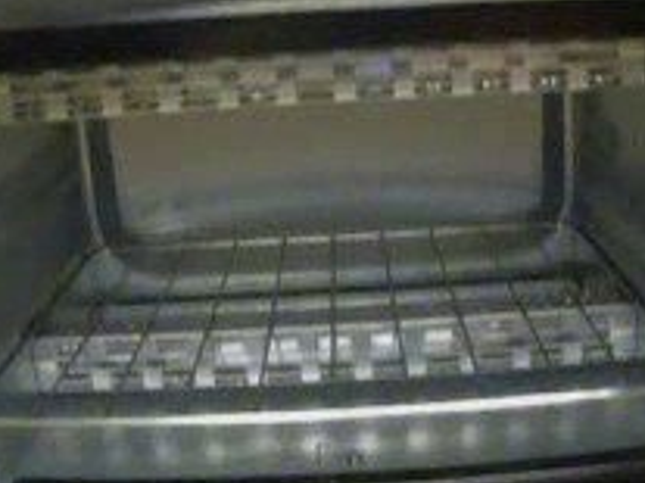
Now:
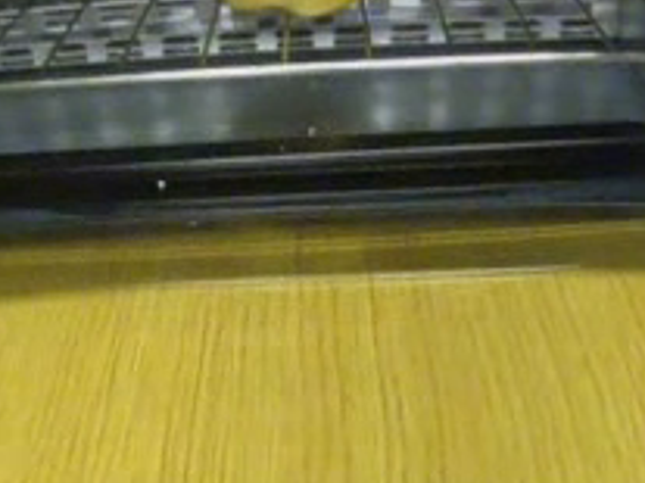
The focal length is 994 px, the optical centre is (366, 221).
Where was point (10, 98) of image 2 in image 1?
[79, 429]
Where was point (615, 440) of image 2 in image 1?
out of view
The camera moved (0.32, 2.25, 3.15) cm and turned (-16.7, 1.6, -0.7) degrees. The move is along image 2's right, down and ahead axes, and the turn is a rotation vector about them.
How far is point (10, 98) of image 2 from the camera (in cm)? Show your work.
In image 1: (79, 429)
Lens distortion: too large to triangulate
Depth ≈ 27.9 cm
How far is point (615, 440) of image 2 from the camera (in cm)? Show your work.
In image 1: out of view, so can't triangulate
Depth ≈ 20.9 cm
